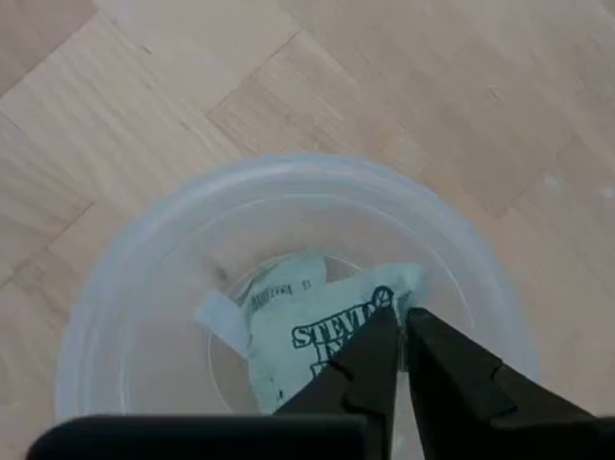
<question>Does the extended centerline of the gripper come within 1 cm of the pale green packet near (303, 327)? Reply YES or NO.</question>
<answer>NO.</answer>
